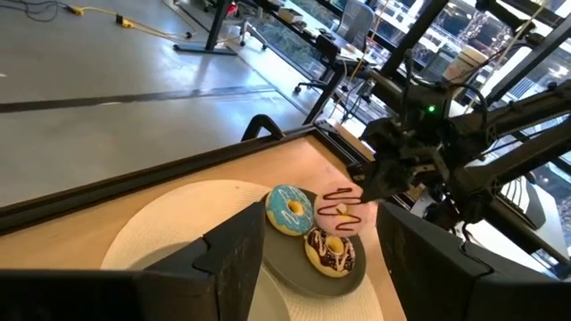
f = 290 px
Question: How far away from the fingertips is the blue donut at (289, 211) (inches)?
Answer: 13.1

Question: How far are you from the chocolate-iced donut at (330, 251)? Measure from the fingertips. [inches]
Answer: 13.3

